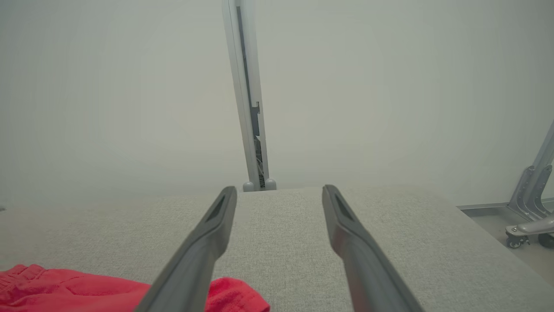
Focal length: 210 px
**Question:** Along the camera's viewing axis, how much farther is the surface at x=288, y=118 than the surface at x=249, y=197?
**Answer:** 0.231 meters

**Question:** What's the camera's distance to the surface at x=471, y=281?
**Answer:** 0.228 meters

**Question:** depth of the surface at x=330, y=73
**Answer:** 0.595 meters

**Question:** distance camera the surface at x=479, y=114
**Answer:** 0.641 meters

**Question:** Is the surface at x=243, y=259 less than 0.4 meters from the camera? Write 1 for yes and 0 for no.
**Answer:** 1

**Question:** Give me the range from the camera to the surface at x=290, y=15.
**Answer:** 0.535 meters

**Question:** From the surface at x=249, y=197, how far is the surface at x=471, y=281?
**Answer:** 0.342 meters

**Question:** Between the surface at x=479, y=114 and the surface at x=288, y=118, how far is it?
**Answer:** 0.595 meters

